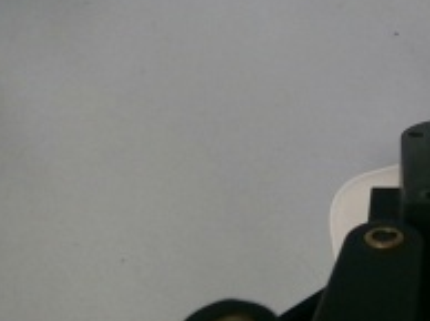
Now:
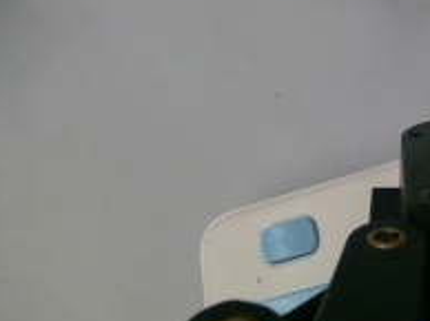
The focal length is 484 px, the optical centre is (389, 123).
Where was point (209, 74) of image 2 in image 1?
[308, 9]
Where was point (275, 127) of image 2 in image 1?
[396, 73]
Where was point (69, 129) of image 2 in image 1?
[140, 72]
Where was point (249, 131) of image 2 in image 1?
[362, 78]
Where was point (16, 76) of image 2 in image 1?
[76, 10]
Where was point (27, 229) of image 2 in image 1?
[95, 185]
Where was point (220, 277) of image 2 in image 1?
hidden
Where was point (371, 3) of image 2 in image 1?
out of view
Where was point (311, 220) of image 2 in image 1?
out of view
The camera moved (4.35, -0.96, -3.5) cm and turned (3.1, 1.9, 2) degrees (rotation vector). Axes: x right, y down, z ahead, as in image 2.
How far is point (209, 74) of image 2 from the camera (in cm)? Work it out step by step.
Same point in image 1: (308, 9)
Lens distortion: small
Without the rotation = (308, 9) rotated by (-3.1, -1.9, -2) degrees = (289, 39)
Disparity in x = 289 - 209 = 80 px
Pixels from centre = 289 - 389 = -100 px
Depth = (focal length * move right - pixels from centre * move ahead) / disparity = (484 * 4.35 - (-100) * (-3.5)) / 80 = (2105.4 - 350) / 80 = 1755.4 / 80 = 21.9 cm
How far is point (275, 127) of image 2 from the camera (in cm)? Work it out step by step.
Same point in image 1: (396, 73)
Lens distortion: small
Without the rotation = (396, 73) rotated by (-3.1, -1.9, -2) degrees = (379, 99)
Disparity in x = 379 - 275 = 104 px
Pixels from centre = 379 - 389 = -10 px
Depth = (focal length * move right - pixels from centre * move ahead) / disparity = (484 * 4.35 - (-10) * (-3.5)) / 104 = (2105.4 - 35) / 104 = 2070.4 / 104 = 19.9 cm
